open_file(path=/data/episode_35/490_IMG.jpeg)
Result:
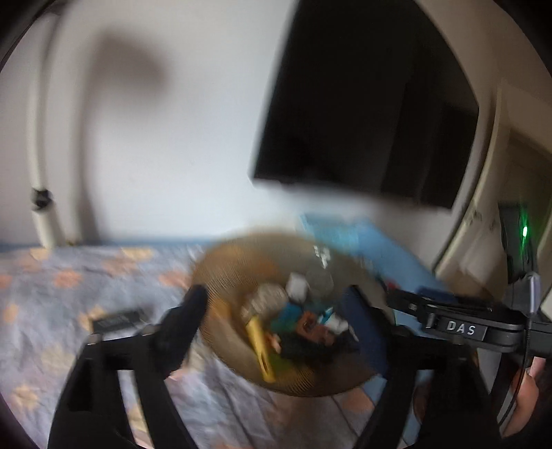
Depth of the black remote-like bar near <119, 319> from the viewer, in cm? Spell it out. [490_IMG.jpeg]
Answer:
Twenty centimetres.
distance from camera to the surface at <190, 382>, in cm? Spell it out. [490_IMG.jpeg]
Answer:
Eighteen centimetres.
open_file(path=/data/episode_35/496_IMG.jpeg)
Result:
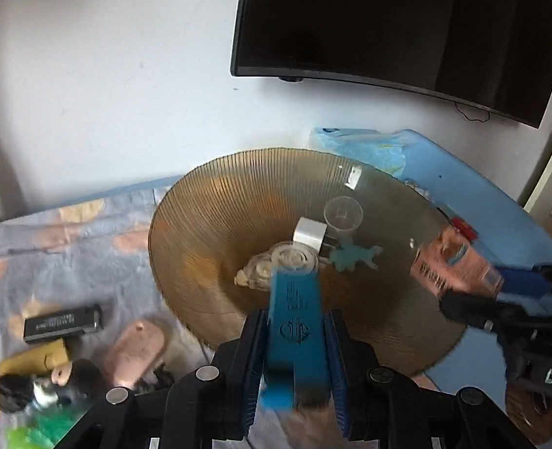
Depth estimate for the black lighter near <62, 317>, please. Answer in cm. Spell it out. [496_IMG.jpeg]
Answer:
Twenty centimetres.
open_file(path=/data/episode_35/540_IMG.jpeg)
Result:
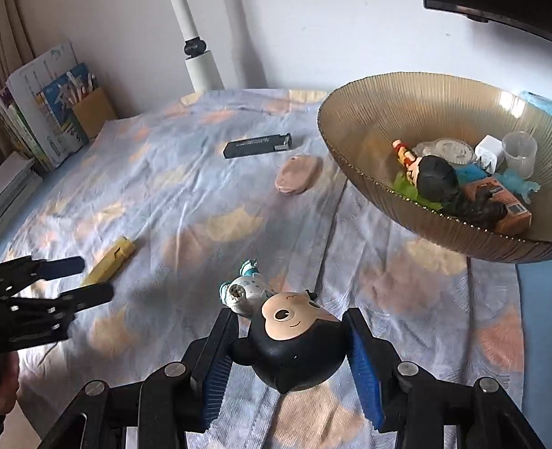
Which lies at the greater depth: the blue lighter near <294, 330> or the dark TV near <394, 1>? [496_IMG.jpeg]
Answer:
The dark TV.
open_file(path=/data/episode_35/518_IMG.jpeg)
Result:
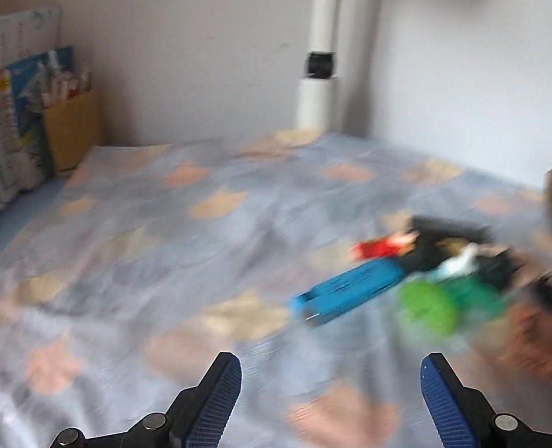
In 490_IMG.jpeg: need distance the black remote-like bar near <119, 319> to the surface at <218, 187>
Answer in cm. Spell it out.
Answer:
Twenty-eight centimetres.
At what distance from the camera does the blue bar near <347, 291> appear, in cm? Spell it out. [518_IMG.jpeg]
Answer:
Twenty centimetres.
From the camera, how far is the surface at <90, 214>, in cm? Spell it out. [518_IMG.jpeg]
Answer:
Thirty-three centimetres.
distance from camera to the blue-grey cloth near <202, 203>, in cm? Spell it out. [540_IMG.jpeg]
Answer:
Twenty-nine centimetres.
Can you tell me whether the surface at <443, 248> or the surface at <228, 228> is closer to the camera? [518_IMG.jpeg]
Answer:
The surface at <443, 248>.
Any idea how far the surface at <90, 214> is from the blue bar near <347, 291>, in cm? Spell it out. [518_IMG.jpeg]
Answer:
Twenty-nine centimetres.
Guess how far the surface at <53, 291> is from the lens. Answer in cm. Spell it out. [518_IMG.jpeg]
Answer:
Twenty-two centimetres.
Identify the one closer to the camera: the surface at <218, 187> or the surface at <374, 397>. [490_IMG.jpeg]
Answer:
The surface at <374, 397>.
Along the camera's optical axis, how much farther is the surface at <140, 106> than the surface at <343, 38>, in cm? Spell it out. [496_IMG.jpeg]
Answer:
Five centimetres.
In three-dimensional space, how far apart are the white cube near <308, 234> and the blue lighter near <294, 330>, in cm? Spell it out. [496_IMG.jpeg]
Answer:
Nineteen centimetres.
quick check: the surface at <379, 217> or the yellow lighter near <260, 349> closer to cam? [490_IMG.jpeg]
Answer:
The yellow lighter near <260, 349>.
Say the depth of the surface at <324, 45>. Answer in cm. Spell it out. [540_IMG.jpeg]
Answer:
Thirty-eight centimetres.
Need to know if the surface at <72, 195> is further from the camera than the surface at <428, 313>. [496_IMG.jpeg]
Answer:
Yes.
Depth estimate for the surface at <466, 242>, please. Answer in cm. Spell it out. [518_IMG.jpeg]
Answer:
Twenty-five centimetres.
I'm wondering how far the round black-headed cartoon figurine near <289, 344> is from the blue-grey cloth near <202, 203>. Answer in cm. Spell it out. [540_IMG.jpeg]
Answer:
Twenty-two centimetres.
